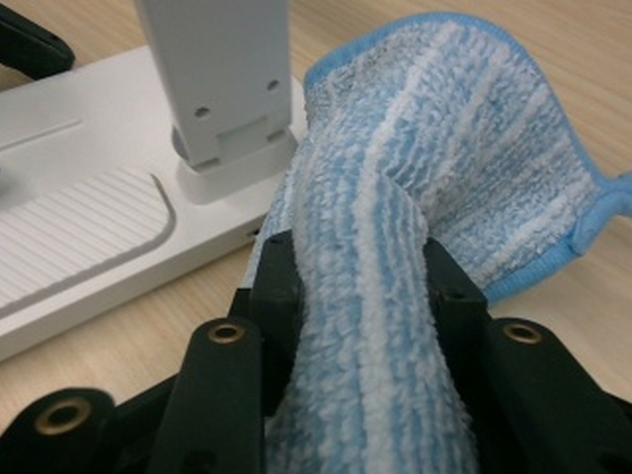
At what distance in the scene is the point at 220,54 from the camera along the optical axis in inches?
4.69

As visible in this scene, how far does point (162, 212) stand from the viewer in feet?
0.503

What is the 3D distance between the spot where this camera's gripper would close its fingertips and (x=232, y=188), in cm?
6.5

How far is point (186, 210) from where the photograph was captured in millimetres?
156

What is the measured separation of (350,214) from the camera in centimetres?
7.9

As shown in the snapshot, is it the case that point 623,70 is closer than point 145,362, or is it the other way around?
point 145,362

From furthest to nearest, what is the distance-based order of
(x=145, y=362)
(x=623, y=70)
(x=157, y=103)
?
(x=623, y=70) > (x=157, y=103) > (x=145, y=362)

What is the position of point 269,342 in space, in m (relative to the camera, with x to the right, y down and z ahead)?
(-0.008, 0.018, 0.071)

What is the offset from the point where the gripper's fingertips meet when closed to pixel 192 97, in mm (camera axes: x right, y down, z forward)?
(-43, -47, 12)

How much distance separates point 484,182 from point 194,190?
10.0cm

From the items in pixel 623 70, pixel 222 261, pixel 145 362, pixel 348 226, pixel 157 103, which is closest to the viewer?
pixel 348 226

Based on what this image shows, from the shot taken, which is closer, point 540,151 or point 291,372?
point 291,372

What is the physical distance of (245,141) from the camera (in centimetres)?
14.7

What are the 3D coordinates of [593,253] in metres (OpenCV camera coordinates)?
(0.108, 0.007, 0.168)

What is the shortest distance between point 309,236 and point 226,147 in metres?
0.077

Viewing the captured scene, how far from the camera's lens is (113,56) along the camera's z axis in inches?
8.01

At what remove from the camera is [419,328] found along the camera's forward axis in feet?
0.223

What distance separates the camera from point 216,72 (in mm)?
123

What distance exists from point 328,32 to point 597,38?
0.150m

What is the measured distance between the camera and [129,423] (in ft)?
0.202

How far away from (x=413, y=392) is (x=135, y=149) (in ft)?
0.502

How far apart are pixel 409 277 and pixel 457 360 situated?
0.017m

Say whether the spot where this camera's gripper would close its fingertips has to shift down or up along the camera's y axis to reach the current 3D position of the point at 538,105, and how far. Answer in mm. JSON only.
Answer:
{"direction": "up", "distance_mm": 34}

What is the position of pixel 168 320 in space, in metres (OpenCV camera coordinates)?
(-0.052, 0.030, 0.150)

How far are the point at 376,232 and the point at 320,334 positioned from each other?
2.1cm

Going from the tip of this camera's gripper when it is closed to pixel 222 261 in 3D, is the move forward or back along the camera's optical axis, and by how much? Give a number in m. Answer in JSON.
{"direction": "forward", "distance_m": 0.050}

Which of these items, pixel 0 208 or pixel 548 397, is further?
pixel 0 208
